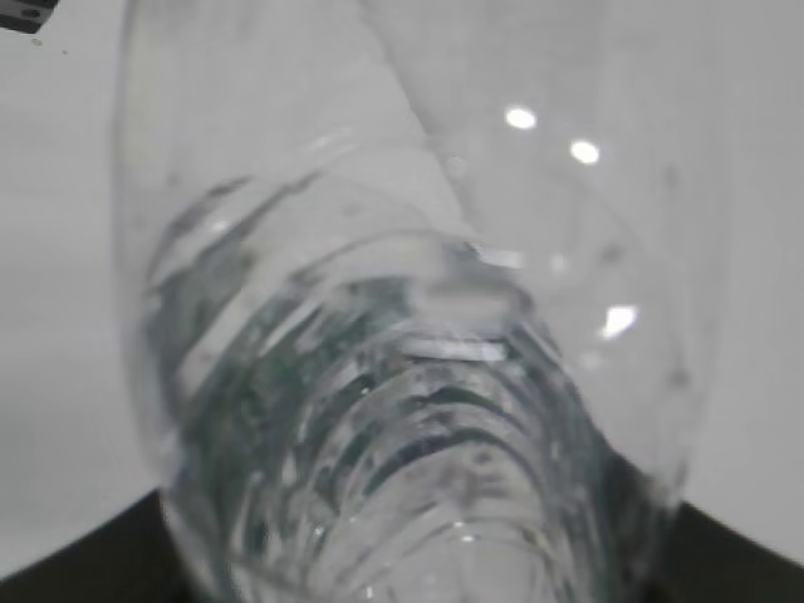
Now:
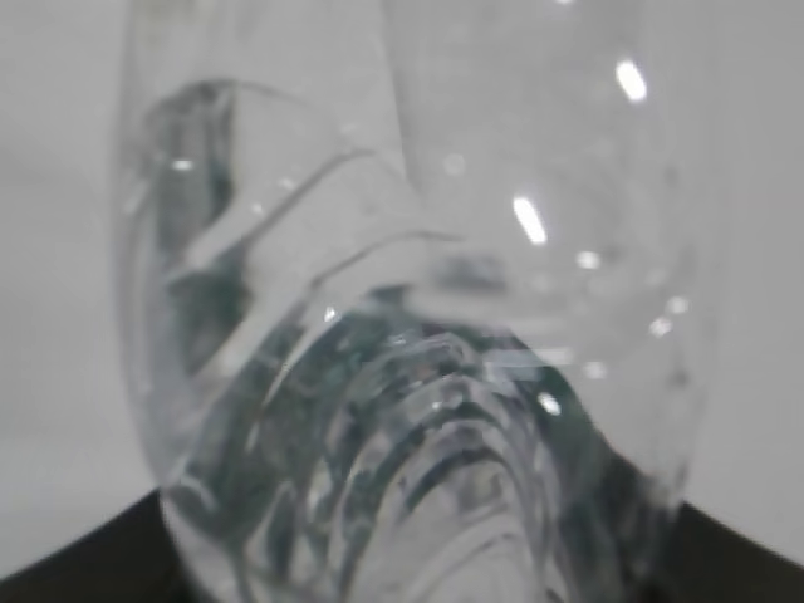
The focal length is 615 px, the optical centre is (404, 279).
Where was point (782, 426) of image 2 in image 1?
out of view
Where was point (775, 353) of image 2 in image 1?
out of view
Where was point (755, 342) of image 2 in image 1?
out of view
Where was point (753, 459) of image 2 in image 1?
out of view
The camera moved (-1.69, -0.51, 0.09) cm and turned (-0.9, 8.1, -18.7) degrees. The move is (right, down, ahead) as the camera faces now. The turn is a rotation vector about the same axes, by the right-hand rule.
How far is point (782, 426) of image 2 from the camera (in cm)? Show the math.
Match in image 1: out of view, so can't triangulate
Estimated depth ≈ 31.5 cm
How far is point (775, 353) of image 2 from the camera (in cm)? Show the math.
Match in image 1: out of view, so can't triangulate
Estimated depth ≈ 32.2 cm
